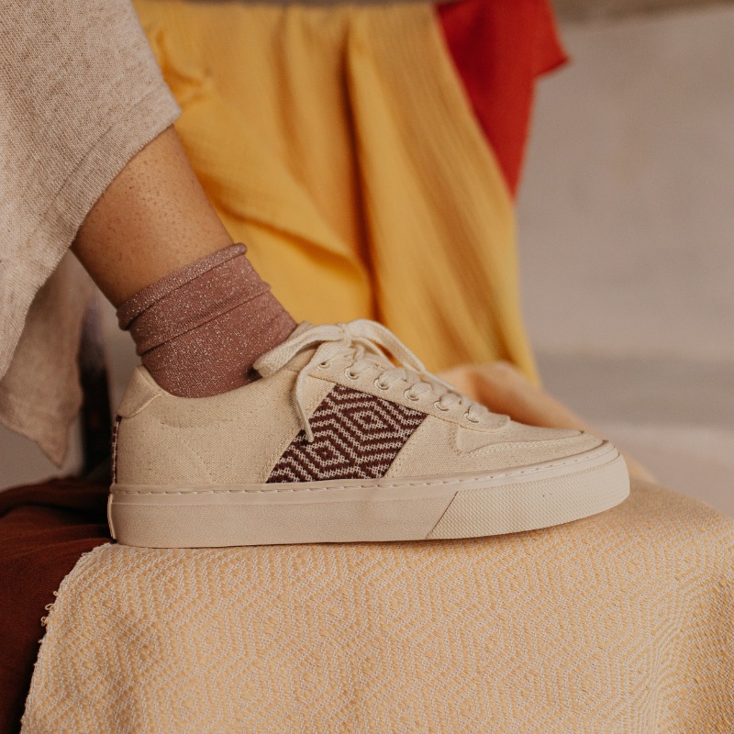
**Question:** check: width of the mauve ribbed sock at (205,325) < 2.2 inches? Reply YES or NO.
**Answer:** NO

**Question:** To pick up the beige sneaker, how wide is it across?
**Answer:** It measures about 4.6 inches.

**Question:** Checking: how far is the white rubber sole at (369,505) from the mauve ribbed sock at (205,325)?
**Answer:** approx 5.4 inches

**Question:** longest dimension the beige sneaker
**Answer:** Somewhere around 10.7 inches.

